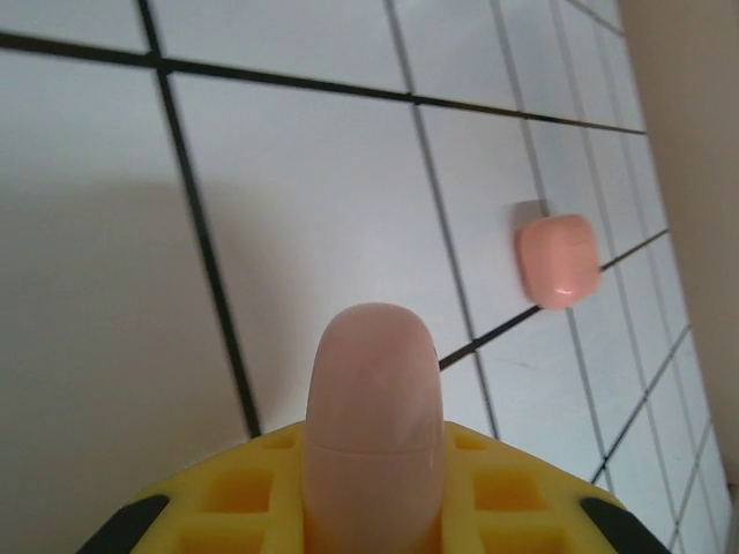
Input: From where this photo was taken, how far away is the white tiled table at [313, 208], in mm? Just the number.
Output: 134
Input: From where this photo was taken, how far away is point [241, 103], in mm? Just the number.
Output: 122
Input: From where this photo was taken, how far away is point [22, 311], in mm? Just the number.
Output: 82
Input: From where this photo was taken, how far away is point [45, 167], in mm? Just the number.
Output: 88
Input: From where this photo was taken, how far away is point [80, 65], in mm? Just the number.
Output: 95
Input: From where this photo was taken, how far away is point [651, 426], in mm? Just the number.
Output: 327
